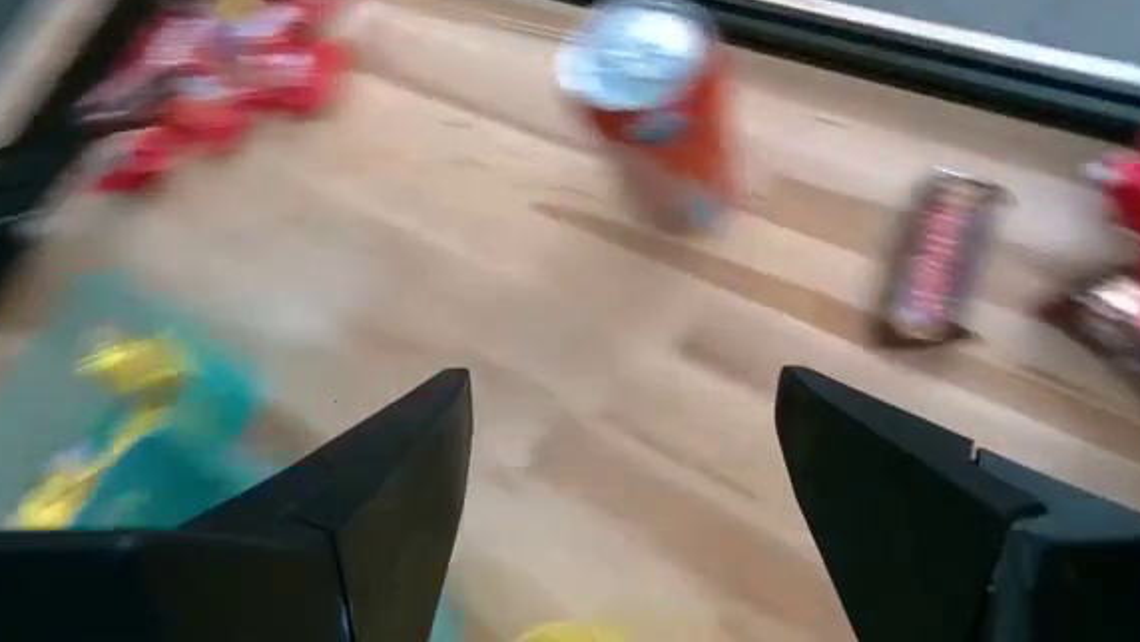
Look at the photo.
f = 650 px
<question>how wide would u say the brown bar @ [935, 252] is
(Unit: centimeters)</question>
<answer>4.2 cm</answer>
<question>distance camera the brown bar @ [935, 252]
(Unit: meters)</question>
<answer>0.304 m</answer>
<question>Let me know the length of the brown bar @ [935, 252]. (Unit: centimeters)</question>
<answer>8.9 cm</answer>
